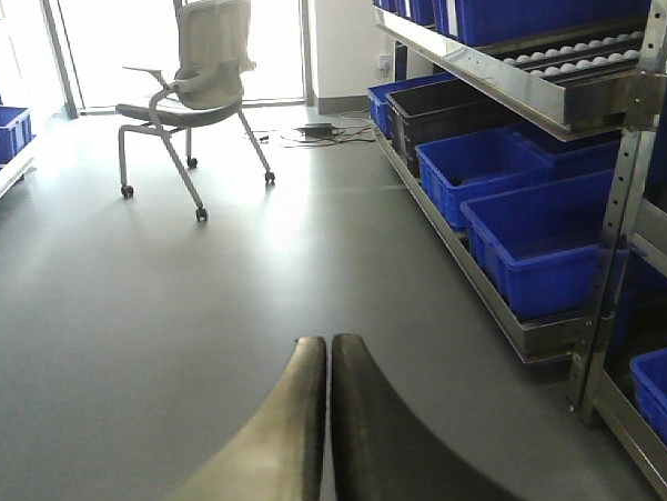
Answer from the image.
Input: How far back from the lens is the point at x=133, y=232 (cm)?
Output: About 227.8 centimeters.
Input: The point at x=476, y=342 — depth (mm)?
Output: About 1567 millimeters.
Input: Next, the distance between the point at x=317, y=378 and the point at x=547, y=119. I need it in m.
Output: About 1.114 meters.
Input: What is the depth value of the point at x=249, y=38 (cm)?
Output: About 238.1 centimeters.
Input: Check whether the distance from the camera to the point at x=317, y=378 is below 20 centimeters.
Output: Yes.
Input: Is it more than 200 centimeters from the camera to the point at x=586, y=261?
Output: No.
